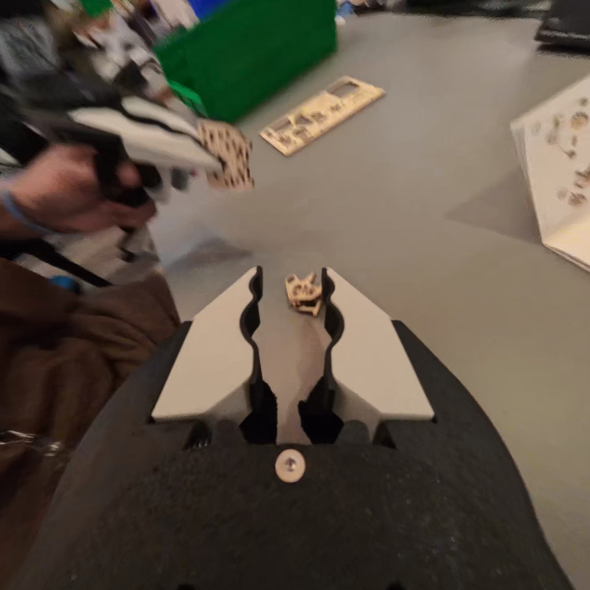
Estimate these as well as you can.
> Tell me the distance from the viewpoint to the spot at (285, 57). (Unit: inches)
about 16.7 in
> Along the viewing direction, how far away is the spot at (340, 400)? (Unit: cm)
about 7.1 cm
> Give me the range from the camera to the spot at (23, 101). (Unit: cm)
about 16.6 cm
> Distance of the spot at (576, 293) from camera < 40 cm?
yes
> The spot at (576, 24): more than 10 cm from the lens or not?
yes
